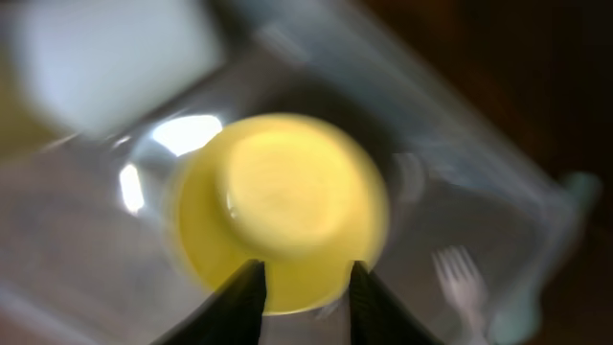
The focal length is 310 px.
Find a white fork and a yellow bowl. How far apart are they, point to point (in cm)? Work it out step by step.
White fork: at (465, 288), depth ~ 25.3 cm
Yellow bowl: at (282, 200), depth ~ 21.3 cm
Difference across the image ~ 16.6 cm
Depth difference = 25.3 - 21.3 = 4.0 cm
Distance = sqrt(difference across the image**2 + depth difference**2) = sqrt(16.6**2 + 4.0**2) = 17.1 cm
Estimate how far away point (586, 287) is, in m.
0.261
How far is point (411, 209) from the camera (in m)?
0.240
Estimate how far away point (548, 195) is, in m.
0.241
